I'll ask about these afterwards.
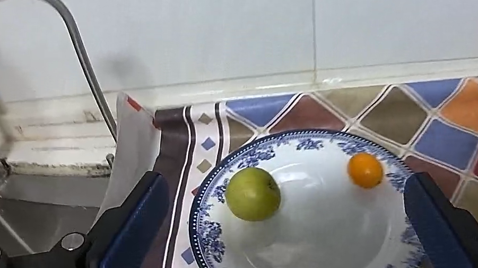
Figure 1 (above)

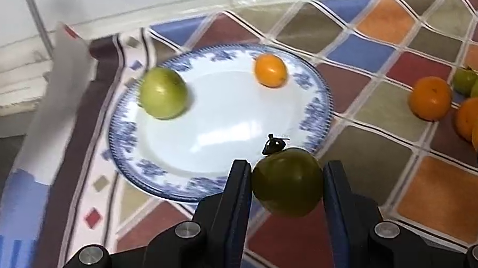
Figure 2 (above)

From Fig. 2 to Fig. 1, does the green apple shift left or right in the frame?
Right
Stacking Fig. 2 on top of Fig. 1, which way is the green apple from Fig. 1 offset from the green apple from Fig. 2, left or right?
Right
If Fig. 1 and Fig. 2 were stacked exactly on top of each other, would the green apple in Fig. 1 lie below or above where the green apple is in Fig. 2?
Below
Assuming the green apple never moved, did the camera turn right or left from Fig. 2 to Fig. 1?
Left
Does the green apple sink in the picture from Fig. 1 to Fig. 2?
No
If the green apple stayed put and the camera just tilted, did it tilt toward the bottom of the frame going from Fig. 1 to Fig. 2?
Yes
